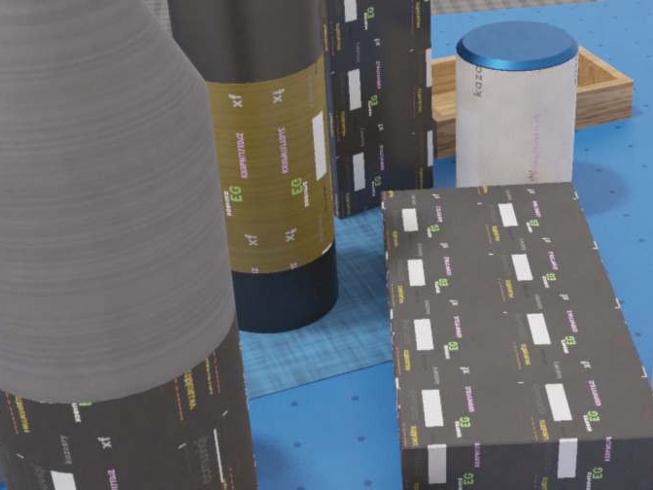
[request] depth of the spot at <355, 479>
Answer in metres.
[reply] The distance between the camera and the spot at <355, 479> comes out to 0.529 m.
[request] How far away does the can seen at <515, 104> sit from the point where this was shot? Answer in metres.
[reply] The camera is separated from the can seen at <515, 104> by 0.672 m.
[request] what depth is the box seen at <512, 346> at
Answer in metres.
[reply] The depth of the box seen at <512, 346> is 0.555 m.
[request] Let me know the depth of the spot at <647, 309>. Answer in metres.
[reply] The camera sees the spot at <647, 309> at a depth of 0.631 m.
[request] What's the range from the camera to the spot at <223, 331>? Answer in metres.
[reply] The depth of the spot at <223, 331> is 0.364 m.
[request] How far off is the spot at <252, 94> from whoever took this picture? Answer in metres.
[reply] In camera coordinates, the spot at <252, 94> has a depth of 0.557 m.
